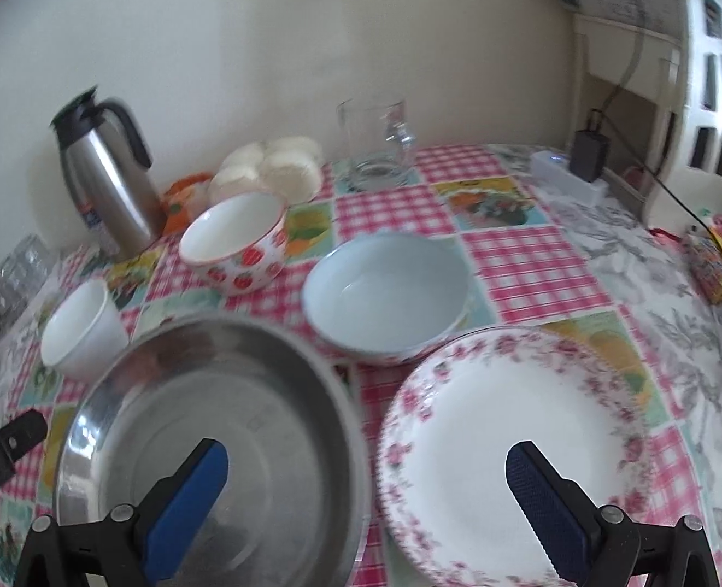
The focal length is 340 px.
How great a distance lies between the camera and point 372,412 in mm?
224

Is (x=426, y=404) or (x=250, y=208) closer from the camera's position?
(x=426, y=404)

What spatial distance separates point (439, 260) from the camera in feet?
0.83

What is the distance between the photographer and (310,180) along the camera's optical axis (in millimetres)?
411

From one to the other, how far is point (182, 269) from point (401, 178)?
1.010ft

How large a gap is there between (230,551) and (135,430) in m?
0.12

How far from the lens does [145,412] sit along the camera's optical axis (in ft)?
0.68

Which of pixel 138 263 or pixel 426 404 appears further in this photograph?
pixel 138 263

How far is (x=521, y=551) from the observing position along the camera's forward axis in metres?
0.14

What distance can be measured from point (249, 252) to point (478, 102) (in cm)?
49.3

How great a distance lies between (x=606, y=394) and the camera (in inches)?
7.20

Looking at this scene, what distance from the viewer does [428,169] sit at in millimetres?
465

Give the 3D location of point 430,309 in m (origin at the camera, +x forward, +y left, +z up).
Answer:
(0.242, -0.051, -0.011)

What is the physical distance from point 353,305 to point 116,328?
10.05 inches

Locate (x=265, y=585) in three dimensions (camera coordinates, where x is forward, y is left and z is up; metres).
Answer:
(0.124, 0.053, -0.154)

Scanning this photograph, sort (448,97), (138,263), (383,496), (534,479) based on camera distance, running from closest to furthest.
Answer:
(534,479)
(383,496)
(138,263)
(448,97)

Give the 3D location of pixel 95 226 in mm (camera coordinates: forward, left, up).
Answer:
(386, 399, 121)

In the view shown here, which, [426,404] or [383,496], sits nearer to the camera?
[383,496]

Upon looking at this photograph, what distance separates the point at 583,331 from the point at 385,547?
0.23m

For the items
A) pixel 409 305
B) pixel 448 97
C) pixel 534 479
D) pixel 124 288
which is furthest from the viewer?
pixel 448 97

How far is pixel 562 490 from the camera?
0.215 ft

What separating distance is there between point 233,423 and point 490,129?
0.62 m

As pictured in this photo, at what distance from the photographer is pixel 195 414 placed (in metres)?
0.20
